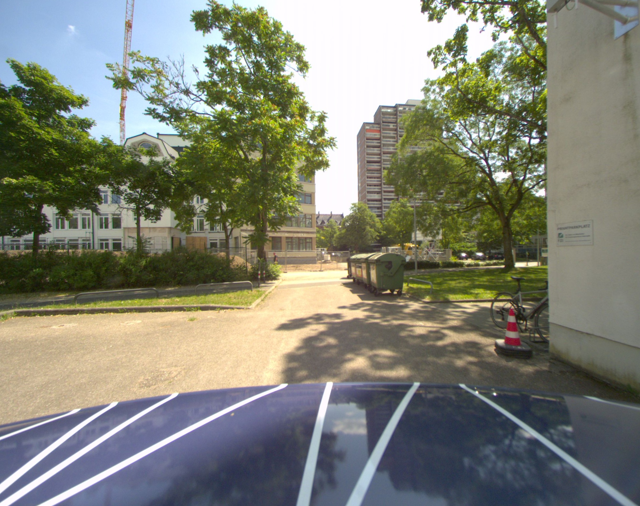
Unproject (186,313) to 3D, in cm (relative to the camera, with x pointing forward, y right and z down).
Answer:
(677, -341, 154)

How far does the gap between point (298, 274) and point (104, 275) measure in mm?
13115

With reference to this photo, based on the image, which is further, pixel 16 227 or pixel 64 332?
pixel 16 227

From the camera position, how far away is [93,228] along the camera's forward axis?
145 feet

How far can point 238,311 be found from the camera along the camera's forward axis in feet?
22.9

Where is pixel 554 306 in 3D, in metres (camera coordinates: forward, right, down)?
(3.17, 3.01, 0.69)

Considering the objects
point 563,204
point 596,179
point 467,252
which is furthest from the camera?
point 467,252

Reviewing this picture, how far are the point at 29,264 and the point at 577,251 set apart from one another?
16594 millimetres

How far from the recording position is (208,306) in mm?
7354

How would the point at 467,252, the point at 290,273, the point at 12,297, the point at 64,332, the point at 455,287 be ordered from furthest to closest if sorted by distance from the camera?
1. the point at 467,252
2. the point at 290,273
3. the point at 12,297
4. the point at 455,287
5. the point at 64,332

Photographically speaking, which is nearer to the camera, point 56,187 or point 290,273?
point 56,187

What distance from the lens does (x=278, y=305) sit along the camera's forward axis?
814 cm

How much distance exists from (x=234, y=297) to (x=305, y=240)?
120 feet

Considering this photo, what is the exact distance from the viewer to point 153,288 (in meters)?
12.3

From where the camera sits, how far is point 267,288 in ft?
39.4

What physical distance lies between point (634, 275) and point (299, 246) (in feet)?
142

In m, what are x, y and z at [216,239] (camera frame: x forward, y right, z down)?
(52.34, -20.42, -2.61)

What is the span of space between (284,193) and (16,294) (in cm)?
1173

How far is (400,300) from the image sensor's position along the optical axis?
333 inches

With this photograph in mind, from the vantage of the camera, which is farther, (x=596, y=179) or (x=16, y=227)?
(x=16, y=227)

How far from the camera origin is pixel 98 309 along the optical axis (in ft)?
25.5

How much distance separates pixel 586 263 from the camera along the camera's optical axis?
2.78 meters

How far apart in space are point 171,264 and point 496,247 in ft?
191
